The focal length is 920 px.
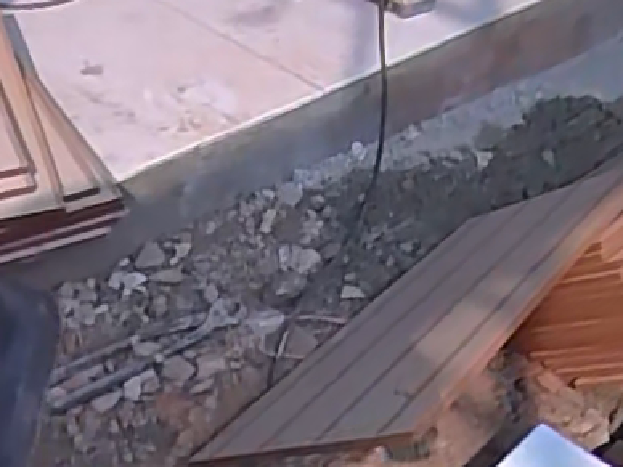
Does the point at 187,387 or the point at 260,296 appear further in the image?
the point at 260,296

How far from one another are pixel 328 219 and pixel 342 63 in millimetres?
198

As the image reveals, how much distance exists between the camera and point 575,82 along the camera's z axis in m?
1.37

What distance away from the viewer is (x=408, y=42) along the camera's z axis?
1198 mm

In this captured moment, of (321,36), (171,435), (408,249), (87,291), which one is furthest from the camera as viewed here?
(321,36)

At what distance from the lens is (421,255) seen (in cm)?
103.8

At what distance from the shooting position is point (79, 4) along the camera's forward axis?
1.25 meters

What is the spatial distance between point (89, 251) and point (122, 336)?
0.417 ft

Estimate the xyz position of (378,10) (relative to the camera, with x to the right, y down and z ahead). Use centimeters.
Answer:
(8.7, -29.0, 119.5)

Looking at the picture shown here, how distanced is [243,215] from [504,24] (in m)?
0.49

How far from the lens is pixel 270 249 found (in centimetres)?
101.8

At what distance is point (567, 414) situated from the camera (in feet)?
2.80

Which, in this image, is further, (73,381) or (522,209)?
(522,209)

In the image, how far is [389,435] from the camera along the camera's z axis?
0.60 meters

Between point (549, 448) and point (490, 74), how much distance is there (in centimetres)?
76.7

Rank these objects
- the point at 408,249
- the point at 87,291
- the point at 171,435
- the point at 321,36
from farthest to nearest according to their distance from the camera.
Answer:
the point at 321,36, the point at 408,249, the point at 87,291, the point at 171,435

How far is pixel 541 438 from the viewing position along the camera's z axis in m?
0.68

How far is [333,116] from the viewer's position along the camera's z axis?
109.6 cm

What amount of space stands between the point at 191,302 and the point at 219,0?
1.772 feet

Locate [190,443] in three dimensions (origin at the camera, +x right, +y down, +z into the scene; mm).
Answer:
(-104, 180, 788)

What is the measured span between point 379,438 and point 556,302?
317 millimetres

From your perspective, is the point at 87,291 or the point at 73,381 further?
the point at 87,291

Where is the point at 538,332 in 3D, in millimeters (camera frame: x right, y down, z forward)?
(219, 96, 894)
